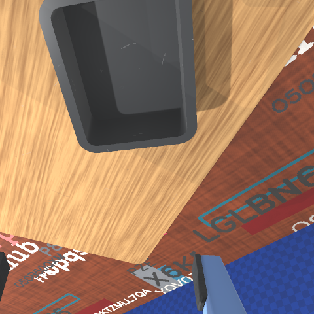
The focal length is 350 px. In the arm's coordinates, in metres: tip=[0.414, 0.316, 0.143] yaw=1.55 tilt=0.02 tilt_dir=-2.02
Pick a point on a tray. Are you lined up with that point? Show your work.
Tray: at (124, 70)
Going straight down, the gripper lands at: (118, 64)
Offset right in the image ≈ 0.004 m
Offset up in the image ≈ -0.005 m
Image right, in the arm's axes = (cos(yaw), sin(yaw)) = (cos(1.55), sin(1.55)) = (0.021, 1.000)
Image up, in the arm's axes = (-sin(yaw), cos(yaw)) = (-1.000, 0.021)
Move = offset right * image right + offset up * image up = 0.004 * (0.021, 1.000) + (-0.005) * (-1.000, 0.021) = (0.005, 0.004) m
Target = tip + move = (0.414, 0.316) + (0.005, 0.004) = (0.419, 0.320) m
Length of the move = sqrt(0.005^2 + 0.004^2) = 0.006 m
Lined up (within 0.02 m)? 0.006 < 0.02, so yes
